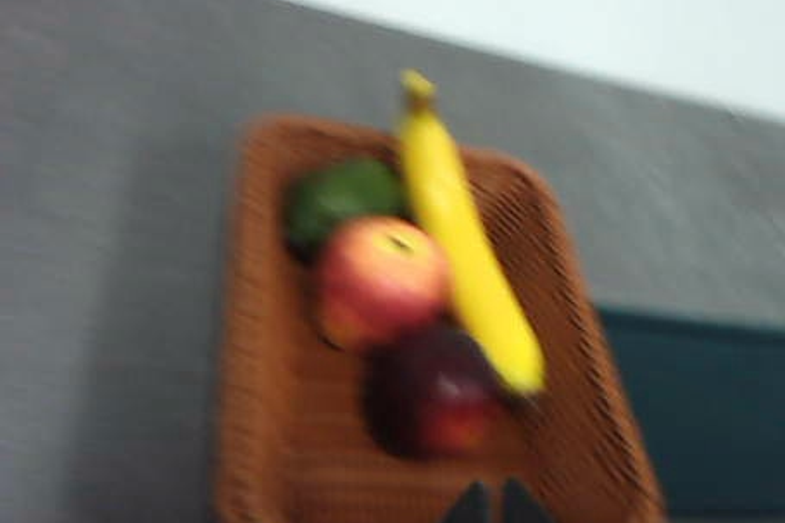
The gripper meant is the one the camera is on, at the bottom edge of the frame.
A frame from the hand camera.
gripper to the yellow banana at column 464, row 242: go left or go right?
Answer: left
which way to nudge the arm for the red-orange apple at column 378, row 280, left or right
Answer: left
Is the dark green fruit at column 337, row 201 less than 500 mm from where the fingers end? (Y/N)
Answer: Y
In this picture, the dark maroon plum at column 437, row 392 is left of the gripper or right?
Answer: left
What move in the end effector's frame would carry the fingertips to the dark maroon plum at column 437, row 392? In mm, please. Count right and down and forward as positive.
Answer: -28, 86, 217
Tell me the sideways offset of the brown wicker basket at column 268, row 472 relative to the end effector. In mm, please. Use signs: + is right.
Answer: -97
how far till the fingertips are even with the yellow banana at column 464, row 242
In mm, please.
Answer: 335
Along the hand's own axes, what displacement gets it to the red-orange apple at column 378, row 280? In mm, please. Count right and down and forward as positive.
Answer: -59, 47, 262
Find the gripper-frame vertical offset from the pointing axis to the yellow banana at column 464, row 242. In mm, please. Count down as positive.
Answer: 47
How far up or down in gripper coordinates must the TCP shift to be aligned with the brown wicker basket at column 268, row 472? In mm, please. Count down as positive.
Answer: 105
